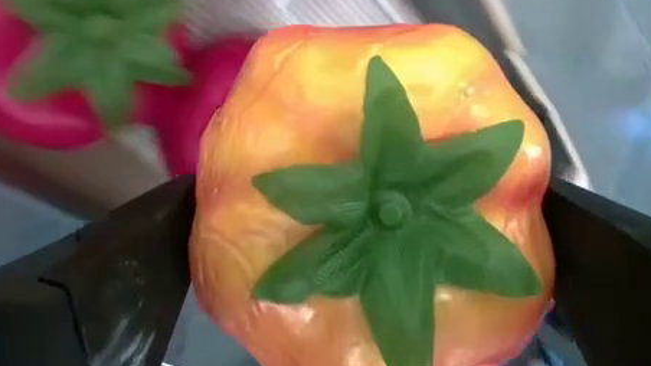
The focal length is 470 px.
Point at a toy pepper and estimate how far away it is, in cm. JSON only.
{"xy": [373, 257], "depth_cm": 7.8}
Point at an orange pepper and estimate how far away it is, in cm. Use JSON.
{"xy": [287, 123], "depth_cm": 8.5}
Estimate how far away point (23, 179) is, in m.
0.169
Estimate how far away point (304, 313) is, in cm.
7.9
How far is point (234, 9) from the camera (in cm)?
18.8
